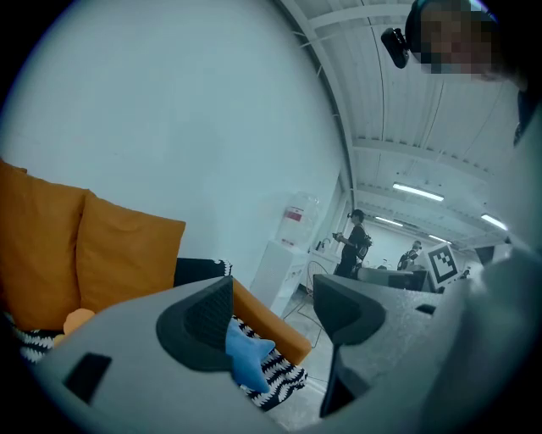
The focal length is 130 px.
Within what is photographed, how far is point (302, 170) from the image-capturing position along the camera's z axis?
118.8 cm

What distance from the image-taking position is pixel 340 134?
1.841m

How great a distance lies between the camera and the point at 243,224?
0.812m

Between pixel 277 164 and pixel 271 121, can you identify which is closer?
pixel 271 121

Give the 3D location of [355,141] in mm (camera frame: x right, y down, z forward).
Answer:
(1457, -1288, 1872)

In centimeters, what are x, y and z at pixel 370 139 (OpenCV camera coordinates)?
(167.8, -129.5, 170.9)

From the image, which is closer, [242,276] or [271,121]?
[271,121]

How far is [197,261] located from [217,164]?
51.6 cm

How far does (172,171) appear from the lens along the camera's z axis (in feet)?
1.430

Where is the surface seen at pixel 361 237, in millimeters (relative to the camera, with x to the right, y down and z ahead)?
(1364, 363, 1747)

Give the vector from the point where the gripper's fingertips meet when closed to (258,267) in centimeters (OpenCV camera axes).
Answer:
(-13.2, 40.3, 94.2)

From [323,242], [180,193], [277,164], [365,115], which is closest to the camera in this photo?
[180,193]

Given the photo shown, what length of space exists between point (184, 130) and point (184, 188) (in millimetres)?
249

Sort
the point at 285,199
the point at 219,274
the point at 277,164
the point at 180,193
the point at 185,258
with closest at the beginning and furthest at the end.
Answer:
1. the point at 180,193
2. the point at 185,258
3. the point at 219,274
4. the point at 277,164
5. the point at 285,199

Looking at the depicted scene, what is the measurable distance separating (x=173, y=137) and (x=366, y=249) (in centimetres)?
245.1

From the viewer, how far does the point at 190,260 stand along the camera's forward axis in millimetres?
575

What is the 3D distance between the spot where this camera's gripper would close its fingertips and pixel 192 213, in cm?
59.2

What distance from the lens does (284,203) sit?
3.576 ft

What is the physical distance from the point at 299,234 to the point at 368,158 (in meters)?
2.485

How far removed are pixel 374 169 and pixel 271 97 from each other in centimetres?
294.2

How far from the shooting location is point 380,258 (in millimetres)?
4471

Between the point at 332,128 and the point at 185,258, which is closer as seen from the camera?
the point at 185,258

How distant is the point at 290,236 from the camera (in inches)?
40.41

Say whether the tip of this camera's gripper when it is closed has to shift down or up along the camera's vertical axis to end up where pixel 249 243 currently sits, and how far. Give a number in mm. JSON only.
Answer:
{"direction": "down", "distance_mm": 157}

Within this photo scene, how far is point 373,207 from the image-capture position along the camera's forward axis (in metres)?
4.341

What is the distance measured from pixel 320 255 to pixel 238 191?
162.9 cm

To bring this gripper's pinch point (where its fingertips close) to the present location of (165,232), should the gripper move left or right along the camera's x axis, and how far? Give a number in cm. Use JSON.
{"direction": "left", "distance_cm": 40.9}
